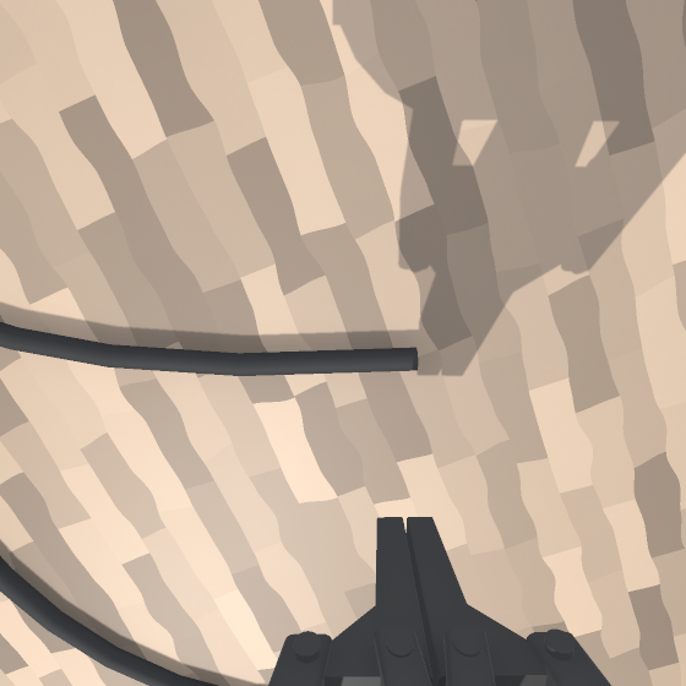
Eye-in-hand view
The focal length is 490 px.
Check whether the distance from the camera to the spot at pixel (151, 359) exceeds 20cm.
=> No
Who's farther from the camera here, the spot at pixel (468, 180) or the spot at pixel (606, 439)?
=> spot at pixel (606, 439)
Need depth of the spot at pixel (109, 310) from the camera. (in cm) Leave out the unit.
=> 13.8
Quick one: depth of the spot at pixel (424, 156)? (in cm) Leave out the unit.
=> 12.4
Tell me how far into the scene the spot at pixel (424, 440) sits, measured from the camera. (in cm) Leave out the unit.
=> 15.0
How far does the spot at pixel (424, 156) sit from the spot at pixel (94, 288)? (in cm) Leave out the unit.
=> 9.7
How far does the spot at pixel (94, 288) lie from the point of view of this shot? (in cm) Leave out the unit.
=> 13.6
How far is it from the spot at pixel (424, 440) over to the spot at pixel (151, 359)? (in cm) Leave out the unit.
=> 8.4
